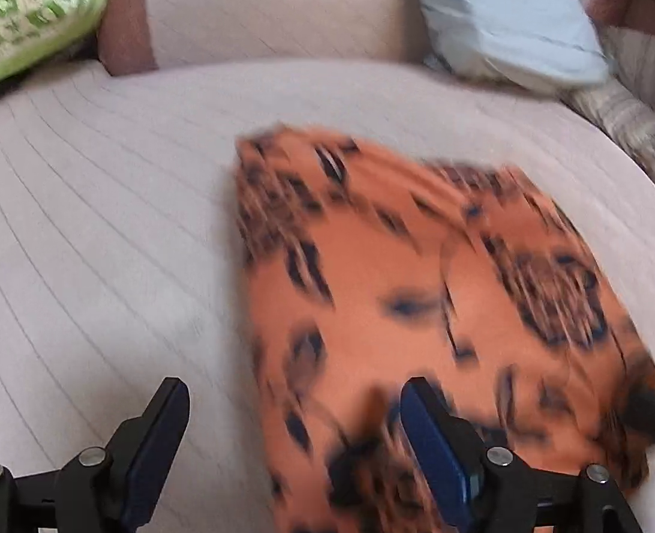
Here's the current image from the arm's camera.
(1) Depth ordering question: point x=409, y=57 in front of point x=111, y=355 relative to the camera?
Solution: no
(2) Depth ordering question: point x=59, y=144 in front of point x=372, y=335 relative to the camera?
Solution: no
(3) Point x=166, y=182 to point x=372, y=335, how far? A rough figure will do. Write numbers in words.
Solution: two hundred twenty-nine millimetres
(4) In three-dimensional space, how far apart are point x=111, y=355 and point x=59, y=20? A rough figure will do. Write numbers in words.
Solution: four hundred forty-two millimetres
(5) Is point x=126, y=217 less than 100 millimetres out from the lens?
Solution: no
